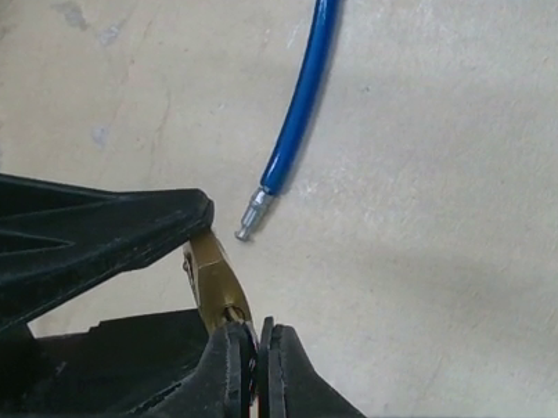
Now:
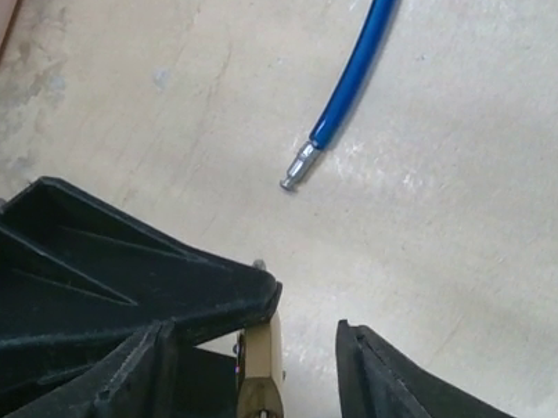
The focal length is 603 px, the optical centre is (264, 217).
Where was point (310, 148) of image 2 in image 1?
[262, 195]
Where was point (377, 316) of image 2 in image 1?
[352, 366]
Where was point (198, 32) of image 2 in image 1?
[134, 84]
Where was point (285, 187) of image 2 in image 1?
[241, 238]
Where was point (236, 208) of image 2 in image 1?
hidden
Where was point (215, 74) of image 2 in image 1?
[156, 125]
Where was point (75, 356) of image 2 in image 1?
moved
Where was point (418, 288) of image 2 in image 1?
[392, 331]
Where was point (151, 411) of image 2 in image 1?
on the gripper
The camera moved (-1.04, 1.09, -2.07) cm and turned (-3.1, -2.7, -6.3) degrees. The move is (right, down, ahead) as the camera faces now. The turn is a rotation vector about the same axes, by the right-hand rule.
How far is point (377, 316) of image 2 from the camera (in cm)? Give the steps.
In image 1: (352, 366)
Lens distortion: small
With the camera's turn undone = (352, 366) rotated by (3.1, 2.7, 6.3) degrees = (365, 343)
Disparity in y = 343 - 316 = 27 px
Pixels from centre = 343 - 217 = 126 px
Depth = (focal length × move down - pixels from centre × move ahead) / disparity = (603 × 1.09 - 126 × (-2.07)) / 27 = (657.27 - (-260.82)) / 27 = 918.09 / 27 = 34.0 cm
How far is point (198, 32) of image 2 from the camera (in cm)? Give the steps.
In image 1: (134, 84)
Lens distortion: small
With the camera's turn undone = (134, 84) rotated by (3.1, 2.7, 6.3) degrees = (179, 39)
Disparity in x = 179 - 198 = -19 px
Pixels from centre = 179 - 264 = -85 px
Depth = (focal length × move right - pixels from centre × move ahead) / disparity = (603 × (-1.04) - (-85) × (-2.07)) / (-19) = (-627.12 - 175.95) / (-19) = -803.07 / (-19) = 42.3 cm
